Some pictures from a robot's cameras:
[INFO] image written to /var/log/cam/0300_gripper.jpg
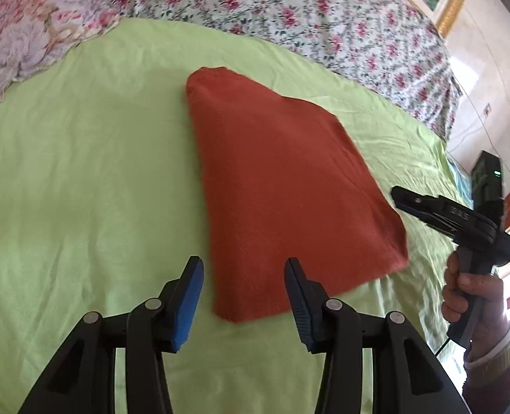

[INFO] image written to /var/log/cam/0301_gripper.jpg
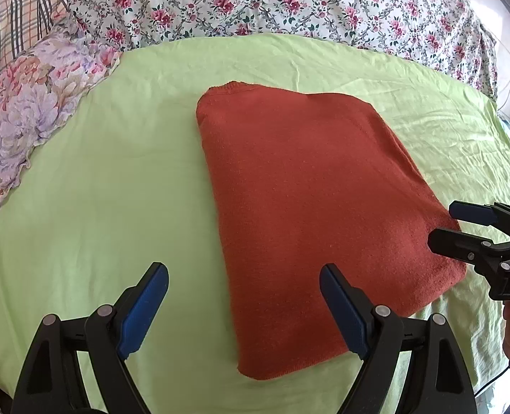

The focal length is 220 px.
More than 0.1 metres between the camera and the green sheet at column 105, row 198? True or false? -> True.
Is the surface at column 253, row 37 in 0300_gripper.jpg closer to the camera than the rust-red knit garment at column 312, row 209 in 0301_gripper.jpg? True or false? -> False.
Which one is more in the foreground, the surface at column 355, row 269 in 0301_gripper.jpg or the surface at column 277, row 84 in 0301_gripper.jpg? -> The surface at column 355, row 269 in 0301_gripper.jpg.
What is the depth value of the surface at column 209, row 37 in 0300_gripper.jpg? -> Approximately 0.364 metres.
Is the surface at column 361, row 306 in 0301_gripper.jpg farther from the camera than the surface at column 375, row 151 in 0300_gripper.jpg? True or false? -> False.
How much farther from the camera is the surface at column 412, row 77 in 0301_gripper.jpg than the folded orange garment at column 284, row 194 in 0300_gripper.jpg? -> 0.172 metres.
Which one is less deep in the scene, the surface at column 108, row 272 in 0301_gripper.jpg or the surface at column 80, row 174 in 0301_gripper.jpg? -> The surface at column 108, row 272 in 0301_gripper.jpg.
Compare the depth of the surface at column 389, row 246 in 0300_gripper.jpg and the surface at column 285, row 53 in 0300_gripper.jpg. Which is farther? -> The surface at column 285, row 53 in 0300_gripper.jpg.
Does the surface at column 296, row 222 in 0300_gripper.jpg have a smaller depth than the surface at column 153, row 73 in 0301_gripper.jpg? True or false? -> True.
